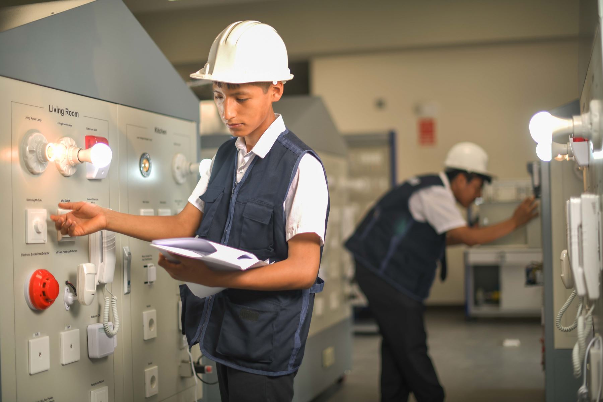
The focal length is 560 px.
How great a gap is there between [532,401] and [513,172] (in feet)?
12.9

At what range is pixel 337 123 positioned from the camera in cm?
732

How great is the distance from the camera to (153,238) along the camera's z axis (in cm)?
153

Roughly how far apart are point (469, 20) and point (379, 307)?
4459mm

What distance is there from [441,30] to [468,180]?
407cm

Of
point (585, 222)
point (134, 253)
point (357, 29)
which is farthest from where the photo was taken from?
point (357, 29)

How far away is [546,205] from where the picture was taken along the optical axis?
2.48 metres

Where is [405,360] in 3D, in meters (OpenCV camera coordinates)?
(0.52, 0.80, 2.81)

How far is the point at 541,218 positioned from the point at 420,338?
85cm

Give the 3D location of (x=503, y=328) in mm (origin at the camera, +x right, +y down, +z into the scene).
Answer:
(2023, 1281, 5594)

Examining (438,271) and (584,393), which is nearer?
(584,393)

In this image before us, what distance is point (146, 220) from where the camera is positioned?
5.03 feet

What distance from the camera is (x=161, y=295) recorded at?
77.1 inches

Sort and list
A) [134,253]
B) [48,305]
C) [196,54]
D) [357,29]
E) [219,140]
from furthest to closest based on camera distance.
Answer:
[357,29] → [219,140] → [196,54] → [134,253] → [48,305]

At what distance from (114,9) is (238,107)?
676 millimetres

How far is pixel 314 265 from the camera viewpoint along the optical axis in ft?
4.31

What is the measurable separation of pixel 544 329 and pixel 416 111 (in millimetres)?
4861

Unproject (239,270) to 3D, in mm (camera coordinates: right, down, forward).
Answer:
(-140, 156, 1253)

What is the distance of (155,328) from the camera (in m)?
1.91

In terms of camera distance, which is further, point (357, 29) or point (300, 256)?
point (357, 29)

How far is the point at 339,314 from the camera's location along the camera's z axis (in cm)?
366

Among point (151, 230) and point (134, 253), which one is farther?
point (134, 253)

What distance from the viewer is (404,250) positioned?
2.90 m
